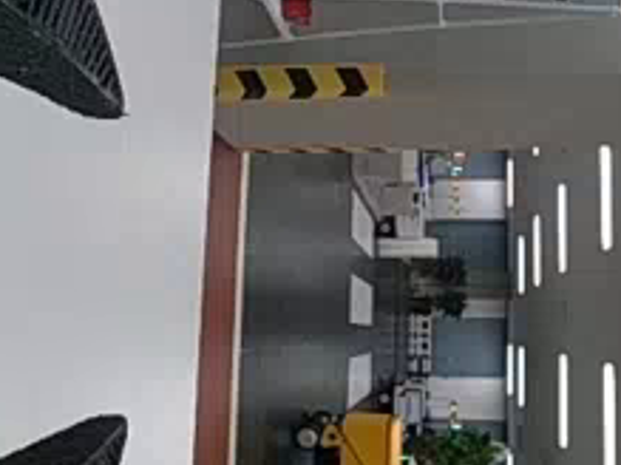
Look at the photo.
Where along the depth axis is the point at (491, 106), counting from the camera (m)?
Around 2.35 m.
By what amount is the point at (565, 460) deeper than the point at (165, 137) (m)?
The point at (565, 460) sits 7.39 m further back.
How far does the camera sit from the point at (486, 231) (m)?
It's roughly 11.82 m from the lens.
